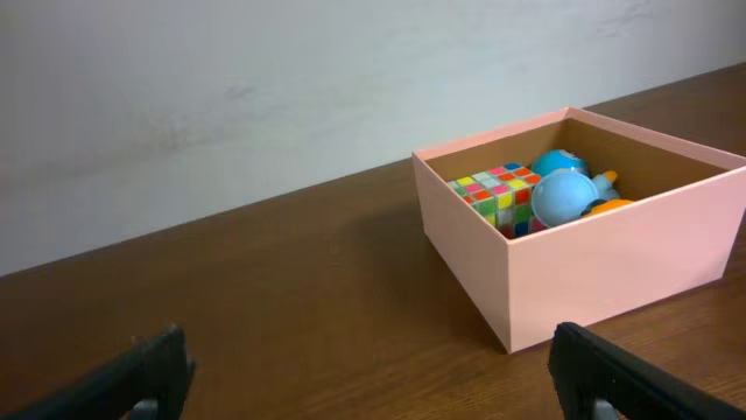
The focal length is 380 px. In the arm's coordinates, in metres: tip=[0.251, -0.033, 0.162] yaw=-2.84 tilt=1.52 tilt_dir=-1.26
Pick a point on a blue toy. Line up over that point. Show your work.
Blue toy: at (557, 159)
Going straight down, the gripper lands: below the picture
Gap right in the picture ~ 0.172 m
Gap up in the picture ~ 0.301 m
Picture right, in the arm's axes = (cos(yaw), sin(yaw)) = (cos(-2.84), sin(-2.84)) = (-0.955, -0.297)
Picture up, in the arm's axes = (-sin(yaw), cos(yaw)) = (0.297, -0.955)
Move = gap right * picture right + gap up * picture up = 0.172 * (-0.955, -0.297) + 0.301 * (0.297, -0.955) = (-0.075, -0.339) m
New position = tip + move = (0.251, -0.033) + (-0.075, -0.339) = (0.176, -0.372) m
Distance to move = sqrt((-0.075)**2 + (-0.339)**2) = 0.347 m
Lined up to begin with (within 0.02 m)? 0.347 >= 0.02, so no
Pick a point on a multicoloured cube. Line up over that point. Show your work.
Multicoloured cube: at (495, 190)
Going straight down, the gripper lands: below the picture
Gap right in the picture ~ 0.100 m
Gap up in the picture ~ 0.272 m
Picture right, in the arm's axes = (cos(yaw), sin(yaw)) = (cos(-2.84), sin(-2.84)) = (-0.955, -0.297)
Picture up, in the arm's axes = (-sin(yaw), cos(yaw)) = (0.297, -0.955)
Move = gap right * picture right + gap up * picture up = 0.100 * (-0.955, -0.297) + 0.272 * (0.297, -0.955) = (-0.015, -0.289) m
New position = tip + move = (0.251, -0.033) + (-0.015, -0.289) = (0.236, -0.322) m
Distance to move = sqrt((-0.015)**2 + (-0.289)**2) = 0.289 m
Lined up to begin with (within 0.02 m)? 0.289 >= 0.02, so no
